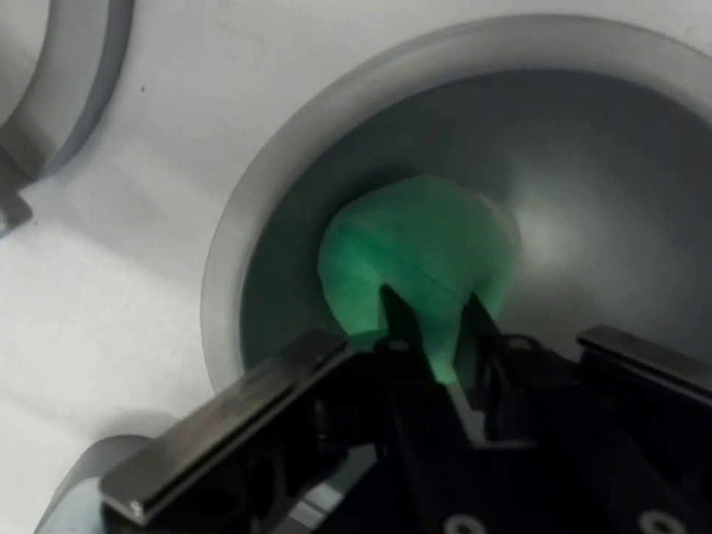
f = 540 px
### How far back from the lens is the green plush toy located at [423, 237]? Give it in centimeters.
Around 14.5 cm.

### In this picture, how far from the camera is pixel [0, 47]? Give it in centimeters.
Around 12.5 cm.

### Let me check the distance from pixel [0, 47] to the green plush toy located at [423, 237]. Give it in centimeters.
Around 11.2 cm.

